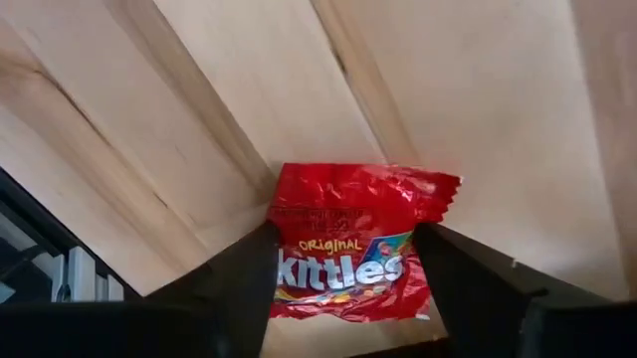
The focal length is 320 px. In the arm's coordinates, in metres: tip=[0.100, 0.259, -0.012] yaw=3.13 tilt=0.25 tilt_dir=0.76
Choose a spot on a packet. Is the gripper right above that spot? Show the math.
Packet: pixel (348, 208)
Where the gripper would land: (355, 234)
Offset right in the picture: about -0.002 m
Offset up in the picture: about 0.016 m
Picture right, in the arm's axes = (cos(yaw), sin(yaw)) = (cos(3.13), sin(3.13)) = (-1.000, 0.012)
Picture up, in the arm's axes = (-sin(yaw), cos(yaw)) = (-0.012, -1.000)
Move = offset right * picture right + offset up * picture up = -0.002 * (-1.000, 0.012) + 0.016 * (-0.012, -1.000) = (0.002, -0.016) m
New position = tip + move = (0.100, 0.259) + (0.002, -0.016) = (0.102, 0.243) m
Length of the move = sqrt(0.002^2 + (-0.016)^2) = 0.016 m
Lined up (within 0.02 m)? 0.016 < 0.02, so yes
